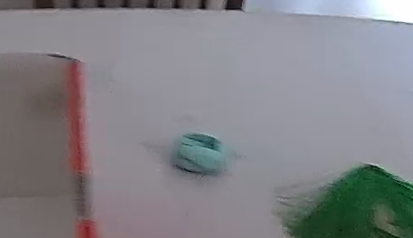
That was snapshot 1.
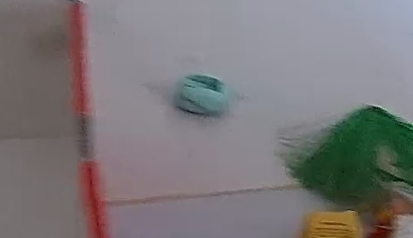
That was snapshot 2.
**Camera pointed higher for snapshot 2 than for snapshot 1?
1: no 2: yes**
1: no

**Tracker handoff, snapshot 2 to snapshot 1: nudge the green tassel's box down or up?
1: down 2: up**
1: down

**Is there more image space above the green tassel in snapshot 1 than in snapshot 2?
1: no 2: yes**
2: yes

